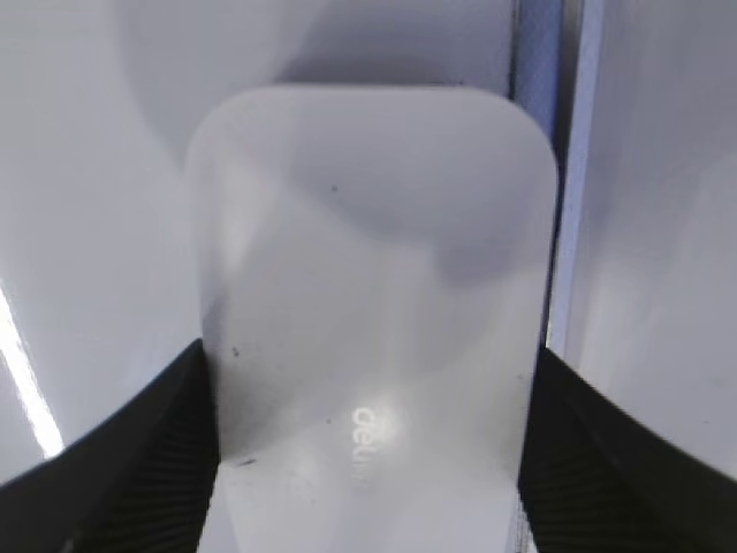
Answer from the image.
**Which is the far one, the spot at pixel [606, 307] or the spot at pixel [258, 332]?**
the spot at pixel [606, 307]

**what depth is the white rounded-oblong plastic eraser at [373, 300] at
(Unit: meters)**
0.10 m

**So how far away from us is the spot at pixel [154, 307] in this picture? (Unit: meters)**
0.15 m

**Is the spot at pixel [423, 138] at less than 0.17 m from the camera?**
yep

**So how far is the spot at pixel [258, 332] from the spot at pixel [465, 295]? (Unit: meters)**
0.04 m

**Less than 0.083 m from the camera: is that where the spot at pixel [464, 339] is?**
nope

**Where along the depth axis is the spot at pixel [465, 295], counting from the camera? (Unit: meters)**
0.10 m

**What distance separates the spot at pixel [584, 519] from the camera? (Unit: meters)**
0.08 m

